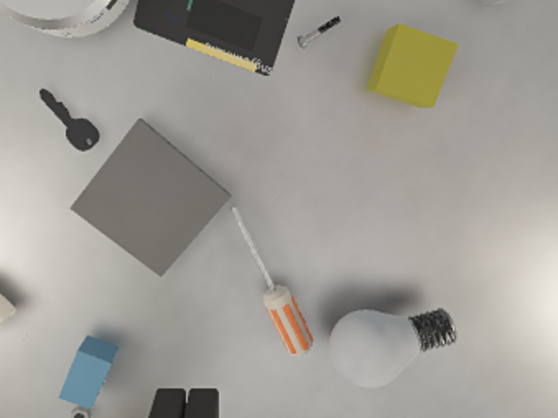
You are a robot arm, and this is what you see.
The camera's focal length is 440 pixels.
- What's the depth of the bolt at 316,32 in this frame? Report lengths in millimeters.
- 271 mm
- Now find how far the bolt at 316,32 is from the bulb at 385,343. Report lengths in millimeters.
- 195 mm
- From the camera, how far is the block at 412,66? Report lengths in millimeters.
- 266 mm
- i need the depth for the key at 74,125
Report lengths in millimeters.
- 270 mm
